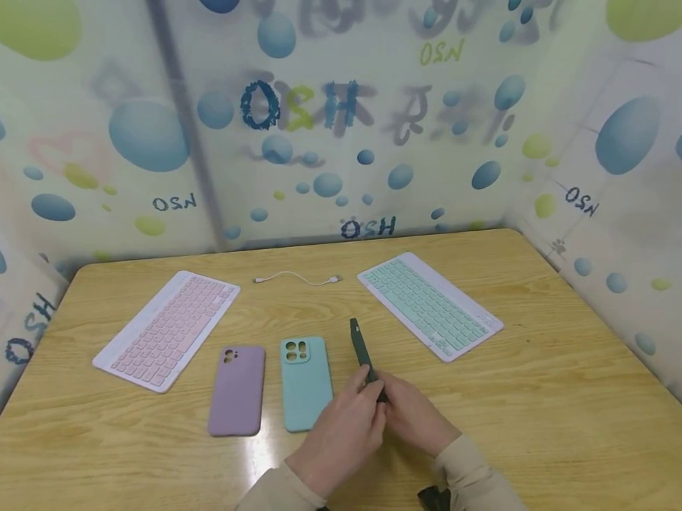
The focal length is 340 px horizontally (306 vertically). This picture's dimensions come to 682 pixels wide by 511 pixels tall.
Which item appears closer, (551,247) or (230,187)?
(230,187)

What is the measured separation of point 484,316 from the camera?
63.1 centimetres

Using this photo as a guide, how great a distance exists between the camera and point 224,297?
63.2cm

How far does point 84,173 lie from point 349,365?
0.572 m

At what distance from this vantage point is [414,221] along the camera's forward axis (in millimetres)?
800

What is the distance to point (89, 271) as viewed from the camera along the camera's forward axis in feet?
2.175

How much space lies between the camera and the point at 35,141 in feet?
1.596

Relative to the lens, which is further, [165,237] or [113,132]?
[165,237]

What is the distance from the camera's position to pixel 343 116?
0.588 meters

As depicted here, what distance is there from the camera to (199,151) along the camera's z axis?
0.559 meters

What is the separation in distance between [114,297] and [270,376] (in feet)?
1.160

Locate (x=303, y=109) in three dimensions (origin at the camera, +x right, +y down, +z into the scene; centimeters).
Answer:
(-6.4, -27.5, 56.7)

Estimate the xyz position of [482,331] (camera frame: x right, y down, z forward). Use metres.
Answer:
(0.243, 0.146, 0.609)

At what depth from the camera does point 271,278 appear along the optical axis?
675 millimetres

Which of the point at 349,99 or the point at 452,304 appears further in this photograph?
the point at 452,304

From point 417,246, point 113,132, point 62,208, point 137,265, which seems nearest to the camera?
point 113,132

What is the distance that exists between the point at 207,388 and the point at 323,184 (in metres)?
0.462

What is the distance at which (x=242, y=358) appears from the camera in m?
0.538

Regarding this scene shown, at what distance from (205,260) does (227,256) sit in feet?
0.156

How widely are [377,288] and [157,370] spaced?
0.416 metres

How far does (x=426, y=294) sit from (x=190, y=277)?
0.468 metres

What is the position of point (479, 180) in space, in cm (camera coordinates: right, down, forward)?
(28.9, -17.6, 74.3)

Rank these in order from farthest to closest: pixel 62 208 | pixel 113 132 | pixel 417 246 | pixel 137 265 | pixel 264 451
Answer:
1. pixel 417 246
2. pixel 137 265
3. pixel 62 208
4. pixel 113 132
5. pixel 264 451
